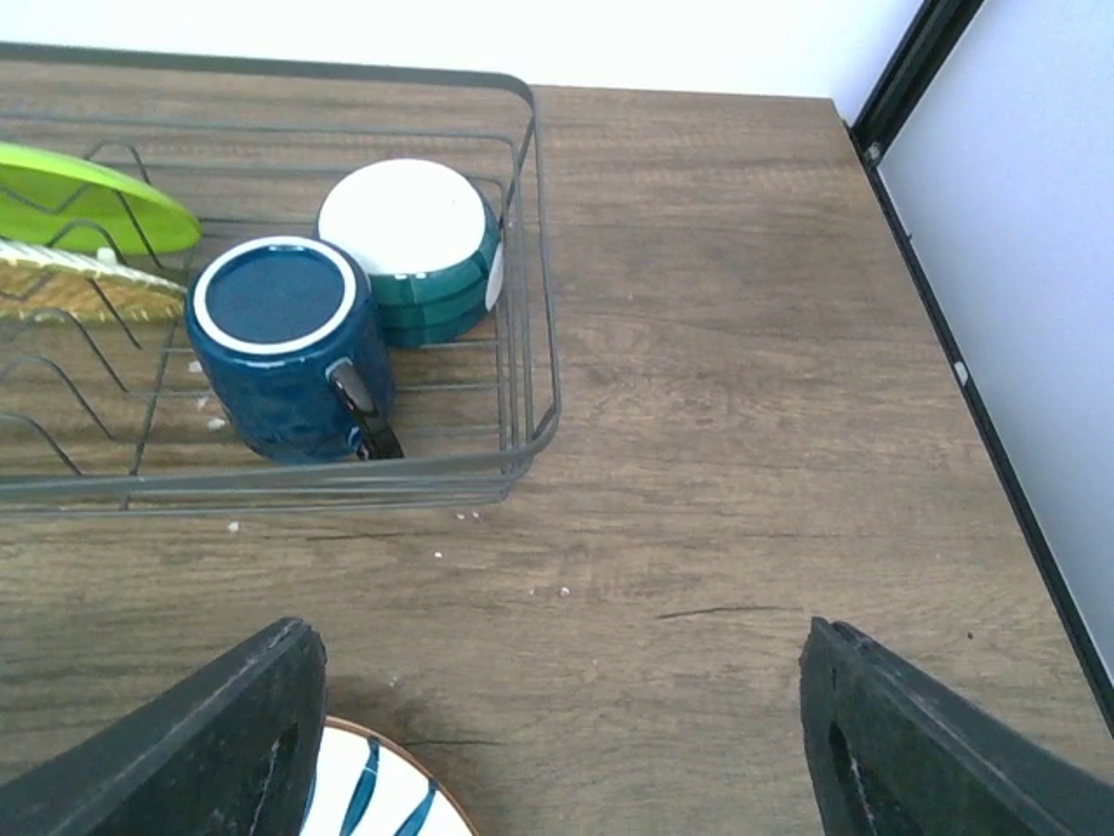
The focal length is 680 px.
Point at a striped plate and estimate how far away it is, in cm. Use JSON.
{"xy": [373, 791], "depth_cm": 28.1}
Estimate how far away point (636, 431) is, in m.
0.416
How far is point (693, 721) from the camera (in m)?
0.335
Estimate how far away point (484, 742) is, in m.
0.321
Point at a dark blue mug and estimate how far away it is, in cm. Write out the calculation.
Position in the image: (284, 331)
Edges: (206, 373), (381, 337)
Size in pixels = √((381 - 206)² + (373 - 337)²) = 179 px
Actual size ≈ 7.9 cm
Depth = focal length × actual size / size in pixels = 680 × 7.9 / 179 = 30.0 cm
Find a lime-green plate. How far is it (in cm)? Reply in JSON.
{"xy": [40, 178], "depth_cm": 34.1}
